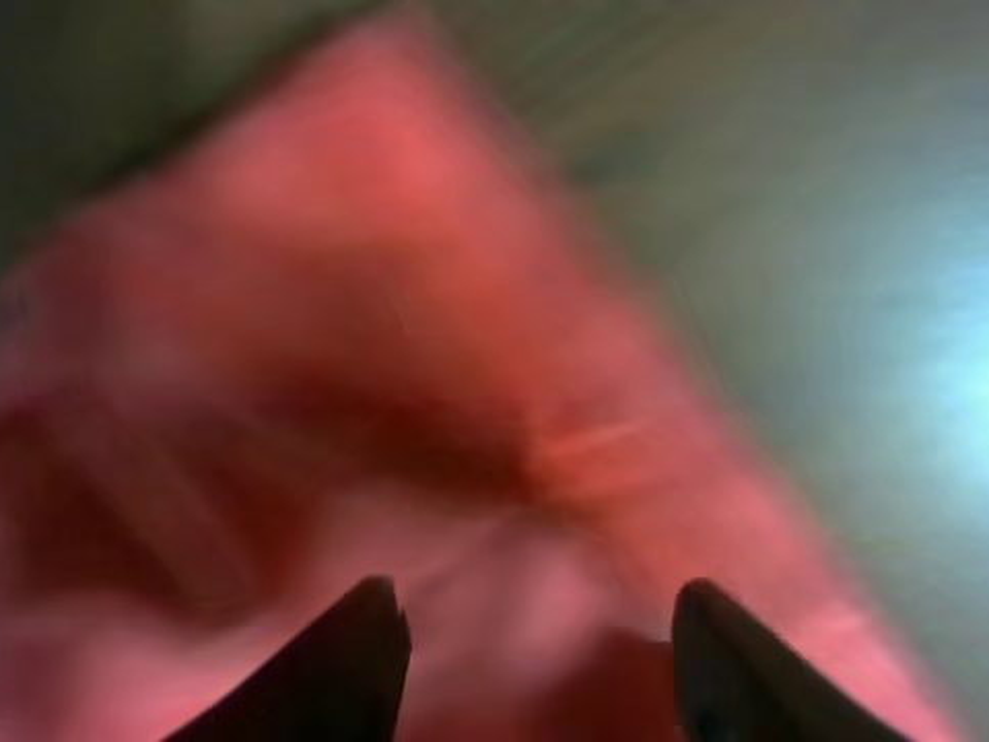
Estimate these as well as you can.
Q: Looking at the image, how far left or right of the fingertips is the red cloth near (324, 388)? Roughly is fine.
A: Left 4 cm
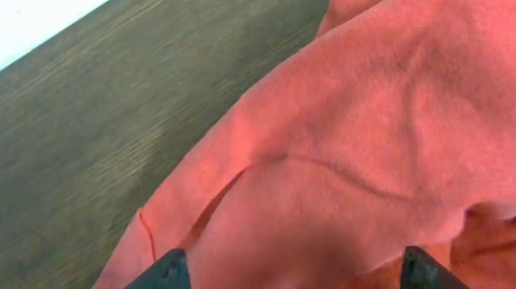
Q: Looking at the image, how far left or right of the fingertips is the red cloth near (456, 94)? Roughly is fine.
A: Right 4 cm
